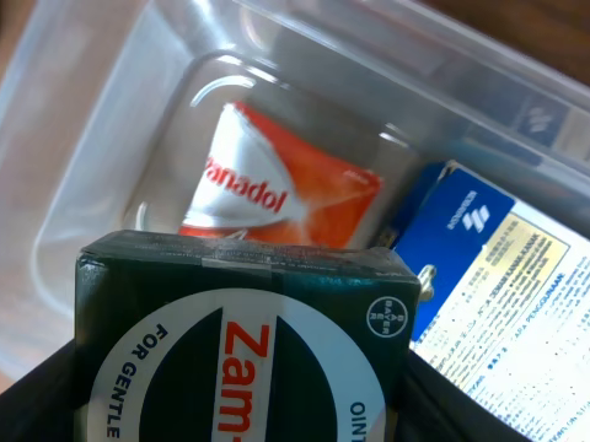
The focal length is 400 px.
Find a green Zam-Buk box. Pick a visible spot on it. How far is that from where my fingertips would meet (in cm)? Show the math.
Where the fingertips would meet: at (237, 365), depth ≈ 9.5 cm
Green Zam-Buk box: at (243, 335), depth ≈ 7.2 cm
Ahead = object depth - fingertip depth = 7.2 - 9.5 = -2.3 cm
Right of the fingertips ≈ 0.1 cm
Down from the fingertips ≈ -1.4 cm
Total distance = √(ahead² + right² + down²) = √((-2.3)² + 0.1² + (-1.4)²) = 2.7 cm
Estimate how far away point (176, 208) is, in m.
0.198
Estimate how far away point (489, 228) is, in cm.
15.5
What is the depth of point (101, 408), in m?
0.074
